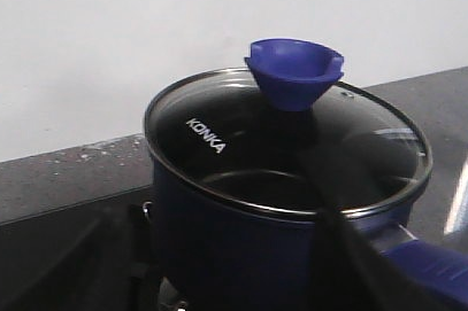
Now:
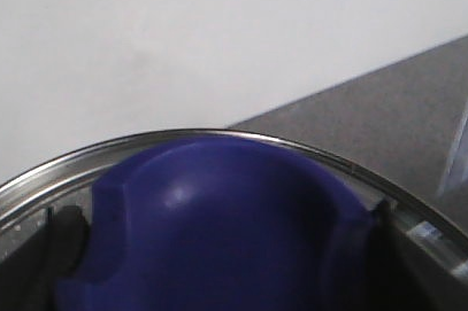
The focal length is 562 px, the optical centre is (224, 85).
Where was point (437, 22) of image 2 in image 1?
[448, 49]
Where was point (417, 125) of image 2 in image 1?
[427, 114]
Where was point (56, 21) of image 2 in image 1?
[179, 4]
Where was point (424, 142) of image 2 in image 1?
[431, 124]
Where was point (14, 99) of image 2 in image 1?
[146, 54]
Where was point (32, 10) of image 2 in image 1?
out of view
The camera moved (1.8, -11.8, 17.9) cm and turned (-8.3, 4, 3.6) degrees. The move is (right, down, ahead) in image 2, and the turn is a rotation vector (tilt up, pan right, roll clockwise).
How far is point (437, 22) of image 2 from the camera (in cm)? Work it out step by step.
In image 1: (448, 49)
Lens distortion: small
With the camera's turn undone = (448, 49) rotated by (8.3, -4, -3.6) degrees = (403, -45)
Disparity in y = -45 - 22 = -67 px
Pixels from centre = -45 - 85 = -130 px
Depth = (focal length * move down - pixels from centre * move ahead) / disparity = (562 * (-11.8) - (-130) * 17.9) / (-67) = (-6631.6 - (-2327)) / (-67) = -4304.6 / (-67) = 64.2 cm
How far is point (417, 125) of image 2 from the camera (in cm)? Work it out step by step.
In image 1: (427, 114)
Lens distortion: small
With the camera's turn undone = (427, 114) rotated by (8.3, -4, -3.6) degrees = (383, 21)
Disparity in y = 21 - 125 = -104 px
Pixels from centre = 21 - 85 = -64 px
Depth = (focal length * move down - pixels from centre * move ahead) / disparity = (562 * (-11.8) - (-64) * 17.9) / (-104) = (-6631.6 - (-1145.6)) / (-104) = -5486 / (-104) = 52.8 cm
